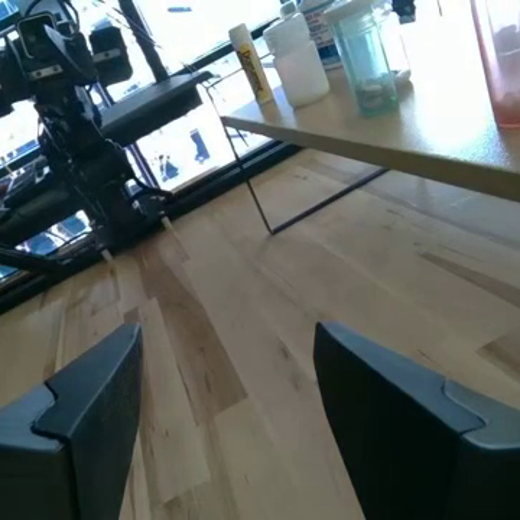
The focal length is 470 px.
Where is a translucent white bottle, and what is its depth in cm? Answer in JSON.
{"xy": [292, 48], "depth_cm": 33.8}
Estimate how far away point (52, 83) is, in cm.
53.5
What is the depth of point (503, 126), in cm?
18.2
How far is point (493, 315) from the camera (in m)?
0.299
